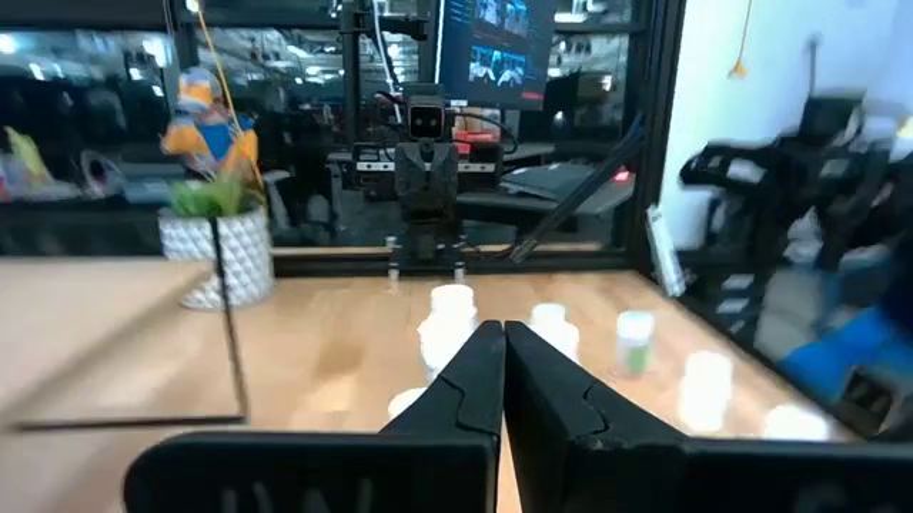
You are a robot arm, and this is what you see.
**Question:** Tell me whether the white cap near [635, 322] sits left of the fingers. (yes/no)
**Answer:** No

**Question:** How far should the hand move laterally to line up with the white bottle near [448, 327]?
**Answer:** 2.1 cm to the left

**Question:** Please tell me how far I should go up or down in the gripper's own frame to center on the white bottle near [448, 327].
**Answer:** 12.7 cm down

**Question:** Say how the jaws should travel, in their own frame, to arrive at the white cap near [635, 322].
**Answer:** 16.2 cm to the right, 15.8 cm down, 31.3 cm forward

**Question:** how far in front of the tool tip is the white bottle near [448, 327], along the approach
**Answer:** 24.6 cm

